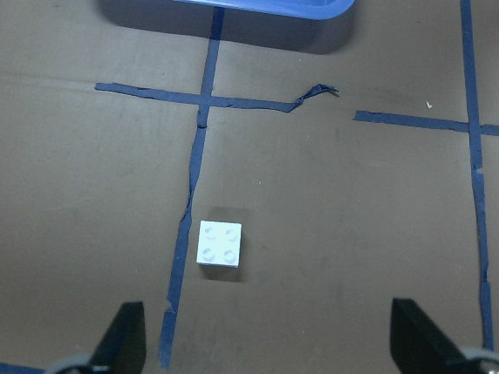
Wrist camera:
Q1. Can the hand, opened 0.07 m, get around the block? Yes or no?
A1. Yes

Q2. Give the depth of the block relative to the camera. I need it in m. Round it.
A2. 0.31 m

